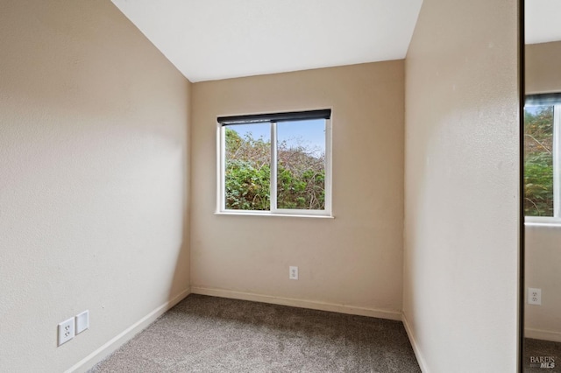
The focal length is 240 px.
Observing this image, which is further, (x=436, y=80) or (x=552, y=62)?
(x=436, y=80)

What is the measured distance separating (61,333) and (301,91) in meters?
2.46

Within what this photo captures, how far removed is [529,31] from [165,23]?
217 centimetres

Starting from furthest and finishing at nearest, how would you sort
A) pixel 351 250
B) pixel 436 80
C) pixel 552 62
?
pixel 351 250 → pixel 436 80 → pixel 552 62

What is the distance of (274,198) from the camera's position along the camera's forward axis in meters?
2.45

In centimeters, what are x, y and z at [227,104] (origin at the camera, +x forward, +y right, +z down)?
(250, -55, -85)

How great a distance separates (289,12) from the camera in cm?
172

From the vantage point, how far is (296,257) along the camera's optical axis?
231 centimetres

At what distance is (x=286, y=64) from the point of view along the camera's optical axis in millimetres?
2223

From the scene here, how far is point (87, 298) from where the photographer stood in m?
1.56

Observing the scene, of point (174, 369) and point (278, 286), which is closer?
point (174, 369)

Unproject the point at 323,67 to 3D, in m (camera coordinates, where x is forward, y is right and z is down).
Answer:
(2.23, 0.40, -1.09)

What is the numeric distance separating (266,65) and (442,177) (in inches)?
69.7

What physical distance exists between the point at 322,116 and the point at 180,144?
4.69 feet

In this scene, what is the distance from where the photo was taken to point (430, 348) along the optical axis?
1.38 meters

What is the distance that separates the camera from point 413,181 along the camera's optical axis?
1.78m

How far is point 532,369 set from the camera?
62cm

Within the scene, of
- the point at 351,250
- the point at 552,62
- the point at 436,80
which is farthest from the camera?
the point at 351,250

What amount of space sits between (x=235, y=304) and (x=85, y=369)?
1149 millimetres

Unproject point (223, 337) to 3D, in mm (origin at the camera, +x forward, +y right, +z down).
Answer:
(1853, -432, 1156)

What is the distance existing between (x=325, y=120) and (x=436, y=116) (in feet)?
3.65

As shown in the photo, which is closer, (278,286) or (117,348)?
(117,348)

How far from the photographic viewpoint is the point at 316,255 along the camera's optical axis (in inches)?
88.7
